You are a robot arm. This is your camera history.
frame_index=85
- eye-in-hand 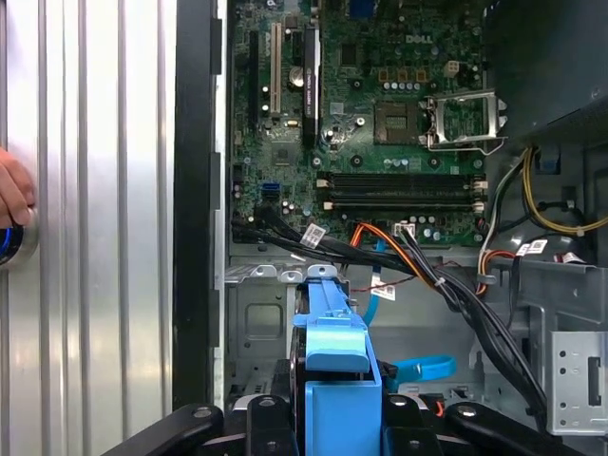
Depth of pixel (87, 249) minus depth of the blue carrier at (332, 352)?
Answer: about 10.5 in
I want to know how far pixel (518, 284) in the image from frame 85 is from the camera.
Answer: about 11.7 in
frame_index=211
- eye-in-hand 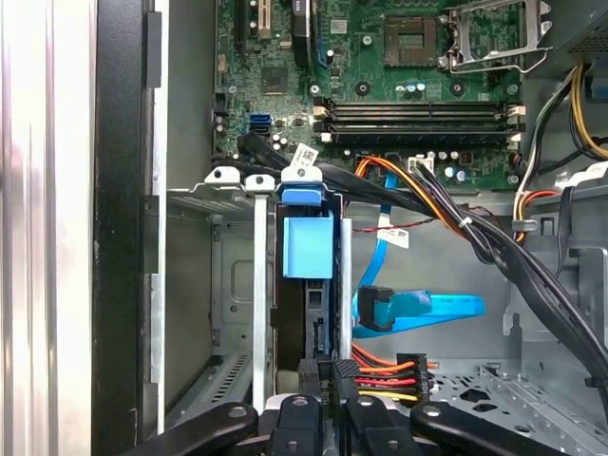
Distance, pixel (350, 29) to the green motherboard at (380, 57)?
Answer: about 1.3 in
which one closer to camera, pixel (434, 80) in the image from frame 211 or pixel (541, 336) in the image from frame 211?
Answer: pixel (541, 336) in the image from frame 211
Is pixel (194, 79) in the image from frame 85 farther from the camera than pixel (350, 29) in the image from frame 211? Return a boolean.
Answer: false
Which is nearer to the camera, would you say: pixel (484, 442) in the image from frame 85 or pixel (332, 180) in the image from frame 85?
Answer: pixel (484, 442) in the image from frame 85
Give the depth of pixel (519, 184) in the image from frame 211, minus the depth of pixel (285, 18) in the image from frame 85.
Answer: -2.7 in
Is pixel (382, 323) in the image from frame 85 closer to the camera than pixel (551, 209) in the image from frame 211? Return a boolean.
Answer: false
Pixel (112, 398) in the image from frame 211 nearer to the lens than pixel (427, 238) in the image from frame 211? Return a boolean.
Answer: true
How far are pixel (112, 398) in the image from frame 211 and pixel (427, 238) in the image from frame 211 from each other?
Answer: about 10.1 in
